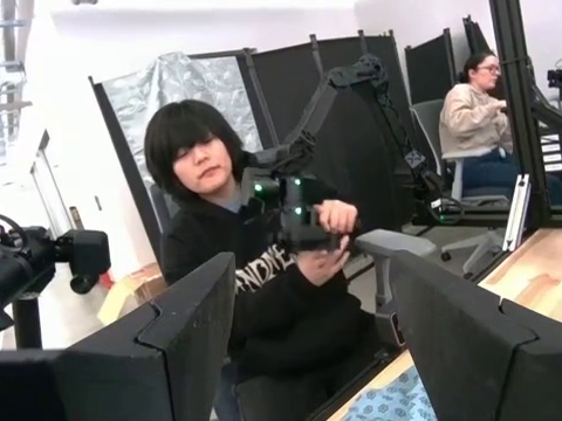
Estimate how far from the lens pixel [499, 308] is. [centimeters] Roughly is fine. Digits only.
7
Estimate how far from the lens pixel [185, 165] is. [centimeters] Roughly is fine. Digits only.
69
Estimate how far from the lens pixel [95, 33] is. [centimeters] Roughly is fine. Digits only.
277
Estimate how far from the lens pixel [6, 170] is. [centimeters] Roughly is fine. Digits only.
401
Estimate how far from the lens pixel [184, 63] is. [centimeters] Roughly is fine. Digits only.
236
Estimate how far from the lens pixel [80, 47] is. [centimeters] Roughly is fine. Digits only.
273
